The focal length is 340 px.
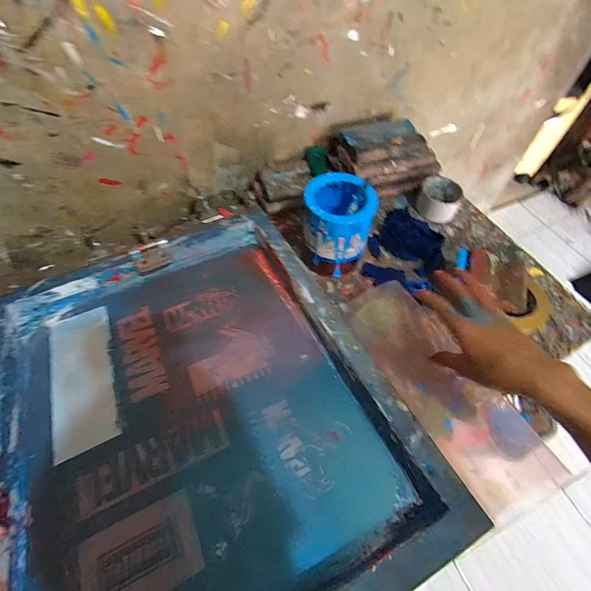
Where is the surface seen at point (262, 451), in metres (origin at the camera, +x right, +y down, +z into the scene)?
(-0.039, 0.185, 0.403)

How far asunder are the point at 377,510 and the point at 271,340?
24.5 cm

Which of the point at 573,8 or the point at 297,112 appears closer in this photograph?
the point at 297,112

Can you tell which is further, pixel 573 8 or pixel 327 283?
pixel 573 8

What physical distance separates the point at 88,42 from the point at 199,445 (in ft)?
1.747

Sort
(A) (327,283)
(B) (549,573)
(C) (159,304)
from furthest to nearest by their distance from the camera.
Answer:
(B) (549,573), (A) (327,283), (C) (159,304)

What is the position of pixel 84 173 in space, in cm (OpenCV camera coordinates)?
(-35.1, -20.3, 56.5)

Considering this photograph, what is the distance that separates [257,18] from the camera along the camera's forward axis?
499 mm

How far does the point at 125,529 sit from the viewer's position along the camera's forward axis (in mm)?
356

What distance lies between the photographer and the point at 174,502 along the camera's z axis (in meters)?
0.371

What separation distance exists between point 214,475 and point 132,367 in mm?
194

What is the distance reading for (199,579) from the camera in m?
0.319

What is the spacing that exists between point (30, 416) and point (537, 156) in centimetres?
214.3

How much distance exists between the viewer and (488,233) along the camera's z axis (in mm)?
684

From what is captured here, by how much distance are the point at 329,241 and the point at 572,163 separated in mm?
1751

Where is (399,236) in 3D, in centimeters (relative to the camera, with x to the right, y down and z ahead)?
(19.4, -10.9, 63.3)

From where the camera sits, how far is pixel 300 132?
679 mm

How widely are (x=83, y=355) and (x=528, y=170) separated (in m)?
2.105

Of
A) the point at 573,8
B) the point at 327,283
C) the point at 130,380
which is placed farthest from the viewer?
the point at 573,8

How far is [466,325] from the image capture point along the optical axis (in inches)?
15.02

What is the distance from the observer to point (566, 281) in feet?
4.714

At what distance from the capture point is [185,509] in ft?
1.199

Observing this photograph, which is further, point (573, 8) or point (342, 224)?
point (573, 8)
